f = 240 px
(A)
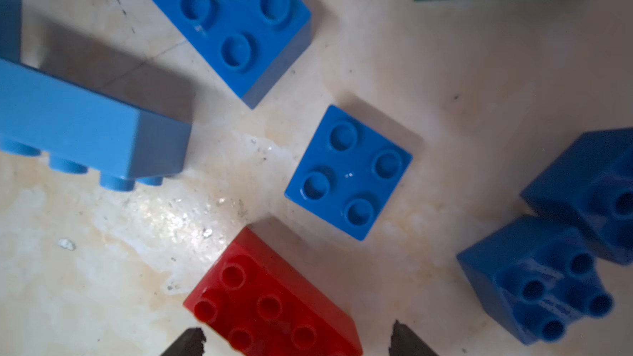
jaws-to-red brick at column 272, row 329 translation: Left: 0.8 cm, up: 1.4 cm, back: 0.4 cm
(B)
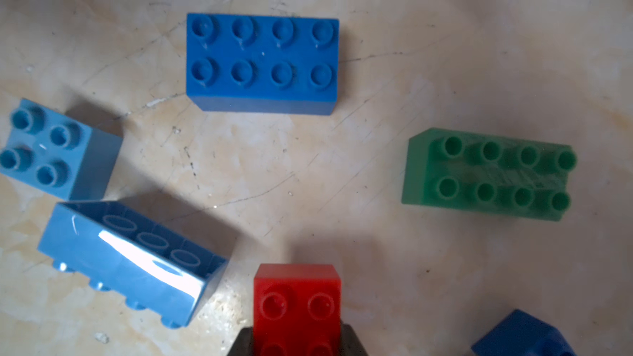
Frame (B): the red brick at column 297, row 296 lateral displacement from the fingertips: Right: 0.1 cm
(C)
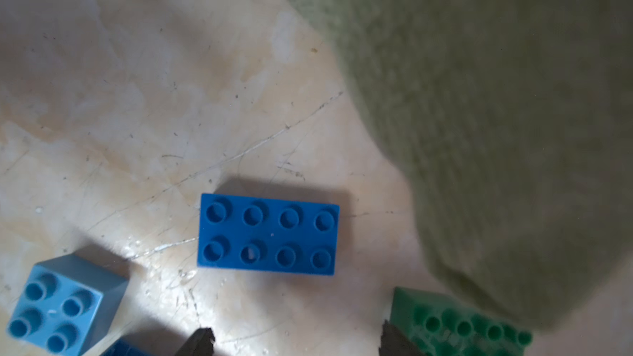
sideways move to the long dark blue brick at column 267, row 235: Left: 1.3 cm
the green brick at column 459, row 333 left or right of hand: Right
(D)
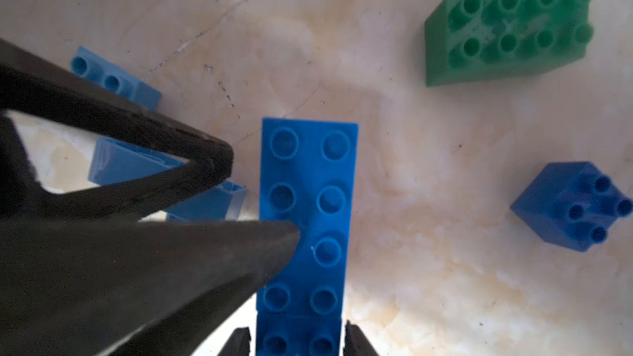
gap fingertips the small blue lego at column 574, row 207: 15.2 cm
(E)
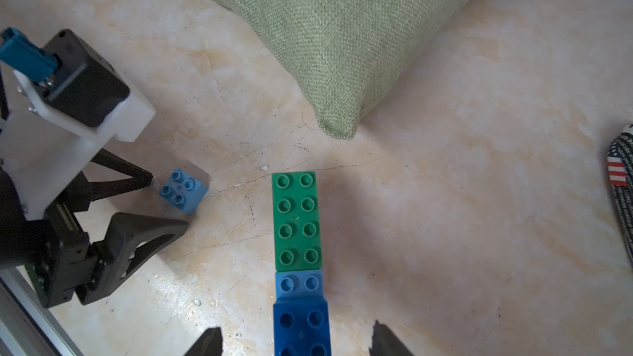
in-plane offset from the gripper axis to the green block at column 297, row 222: Right: 0.1 cm, up: 0.6 cm
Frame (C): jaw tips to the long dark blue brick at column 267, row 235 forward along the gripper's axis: 3.3 cm
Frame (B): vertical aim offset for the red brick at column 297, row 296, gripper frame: Up: 2.5 cm
